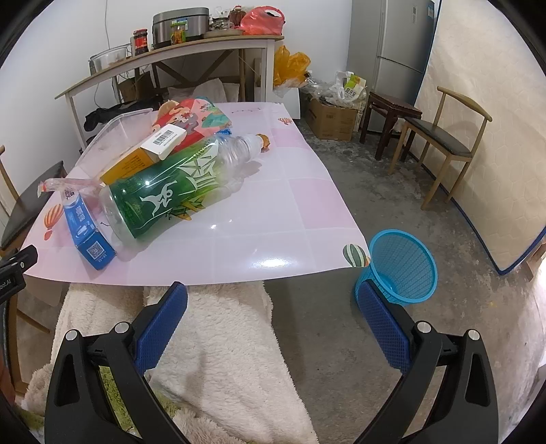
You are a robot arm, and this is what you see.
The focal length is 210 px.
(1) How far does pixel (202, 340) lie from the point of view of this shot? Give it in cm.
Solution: around 16.6cm
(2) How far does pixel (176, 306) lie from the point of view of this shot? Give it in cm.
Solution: around 9.3cm
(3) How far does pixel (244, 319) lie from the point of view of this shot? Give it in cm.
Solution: around 19.4cm
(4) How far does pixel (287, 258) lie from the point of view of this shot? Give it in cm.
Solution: around 21.1cm
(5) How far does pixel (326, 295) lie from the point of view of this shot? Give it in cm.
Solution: around 68.4cm
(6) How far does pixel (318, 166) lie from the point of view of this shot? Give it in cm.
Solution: around 33.8cm
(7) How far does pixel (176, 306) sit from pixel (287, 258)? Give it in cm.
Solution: around 13.4cm
